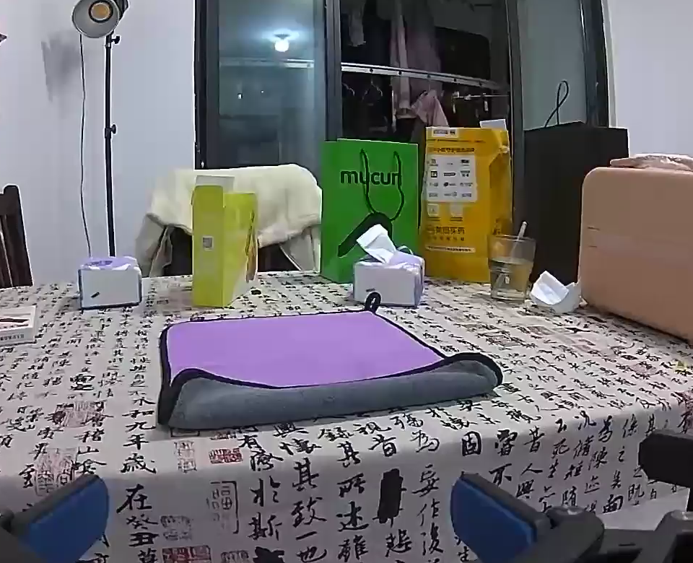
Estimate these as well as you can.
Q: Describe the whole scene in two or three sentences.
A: A purple and grey cloth with a black edge lies on a table covered with a cloth printed with Chinese calligraphy. Behind it are tissue packs, a yellow-green box, green and yellow bags, a drinking glass and a pink case. A chair draped with a cream cover, a lamp on a stand and a dark-framed window are in the background.
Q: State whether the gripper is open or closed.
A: Open
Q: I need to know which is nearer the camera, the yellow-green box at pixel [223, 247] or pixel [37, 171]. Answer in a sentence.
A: Of the two, the yellow-green box at pixel [223, 247] and pixel [37, 171], the one nearest the camera is the yellow-green box at pixel [223, 247].
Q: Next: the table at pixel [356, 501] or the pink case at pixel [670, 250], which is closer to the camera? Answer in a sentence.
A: In the depth comparison of the table at pixel [356, 501] and the pink case at pixel [670, 250], the closer one is the table.
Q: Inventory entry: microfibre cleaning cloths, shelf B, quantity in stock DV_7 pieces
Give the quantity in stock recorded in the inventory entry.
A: DV_7 pieces
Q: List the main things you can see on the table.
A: Cloth, tissue packs, box, bags, glass, pink case
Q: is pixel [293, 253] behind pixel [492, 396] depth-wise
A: Yes
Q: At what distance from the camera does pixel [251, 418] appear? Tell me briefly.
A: The distance between the lens and pixel [251, 418] is 1.3 ft.
